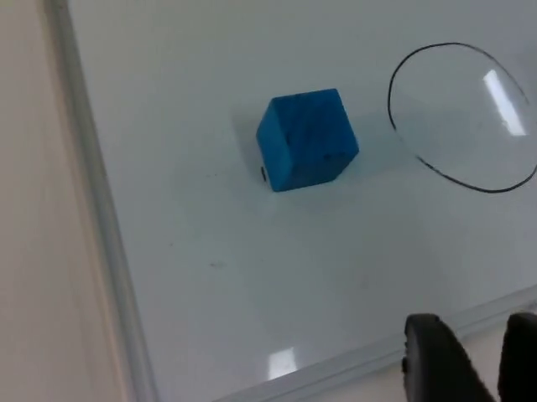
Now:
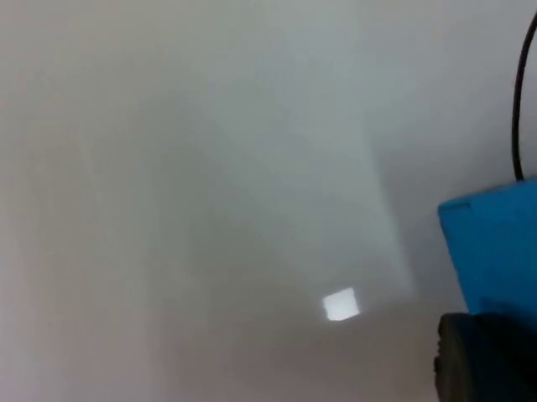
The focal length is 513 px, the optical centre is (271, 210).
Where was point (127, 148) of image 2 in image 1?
[264, 95]
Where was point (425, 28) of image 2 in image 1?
[360, 72]
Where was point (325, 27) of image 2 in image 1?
[327, 68]
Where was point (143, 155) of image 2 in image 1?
[270, 97]
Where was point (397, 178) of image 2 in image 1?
[351, 115]
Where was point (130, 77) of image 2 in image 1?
[265, 74]
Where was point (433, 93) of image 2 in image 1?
[363, 92]
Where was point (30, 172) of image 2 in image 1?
[235, 98]
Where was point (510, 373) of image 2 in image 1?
on the gripper
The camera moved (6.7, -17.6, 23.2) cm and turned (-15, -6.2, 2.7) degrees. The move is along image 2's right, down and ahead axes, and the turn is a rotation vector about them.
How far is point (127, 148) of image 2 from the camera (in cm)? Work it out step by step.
In image 1: (264, 95)
Lens distortion: small
Without the rotation = (264, 95) rotated by (15, 6.2, -2.7) degrees = (313, -60)
Shift in y = -60 - 148 = -208 px
Pixels from centre = -60 - 210 = -270 px
Depth = (focal length × move down - pixels from centre × move ahead) / shift = (513 × (-17.6) - (-270) × 23.2) / (-208) = (-9028.8 - (-6264)) / (-208) = -2764.8 / (-208) = 13.3 cm
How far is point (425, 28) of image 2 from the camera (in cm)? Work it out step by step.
In image 1: (360, 72)
Lens distortion: small
Without the rotation = (360, 72) rotated by (15, 6.2, -2.7) degrees = (422, -99)
Shift in y = -99 - 28 = -127 px
Pixels from centre = -99 - 210 = -309 px
Depth = (focal length × move down - pixels from centre × move ahead) / shift = (513 × (-17.6) - (-309) × 23.2) / (-127) = (-9028.8 - (-7168.8)) / (-127) = -1860 / (-127) = 14.6 cm
